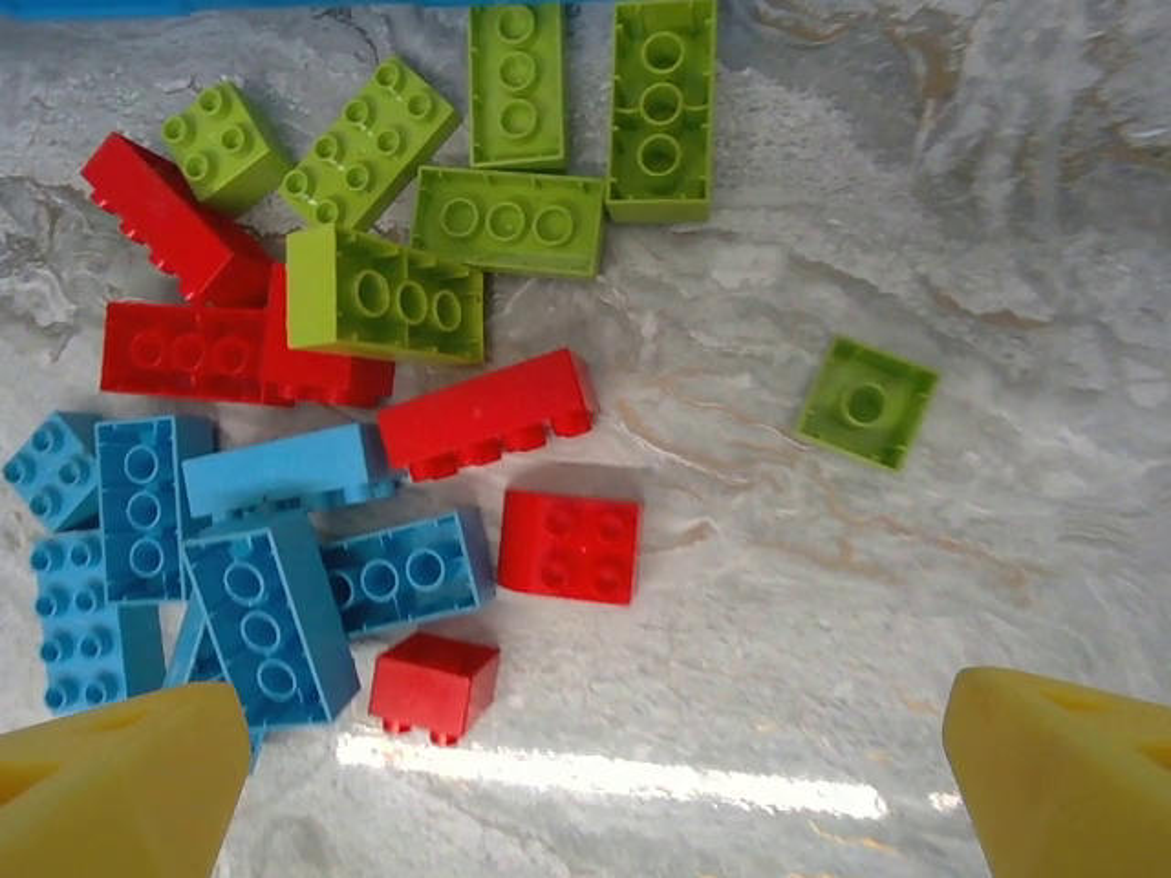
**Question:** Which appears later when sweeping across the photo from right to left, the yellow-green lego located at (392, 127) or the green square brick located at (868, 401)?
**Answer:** The yellow-green lego.

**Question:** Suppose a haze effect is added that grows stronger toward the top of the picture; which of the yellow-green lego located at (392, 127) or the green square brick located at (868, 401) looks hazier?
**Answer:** The yellow-green lego.

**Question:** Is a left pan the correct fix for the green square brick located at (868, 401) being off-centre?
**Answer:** No.

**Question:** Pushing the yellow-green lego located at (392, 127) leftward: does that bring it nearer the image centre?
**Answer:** No.

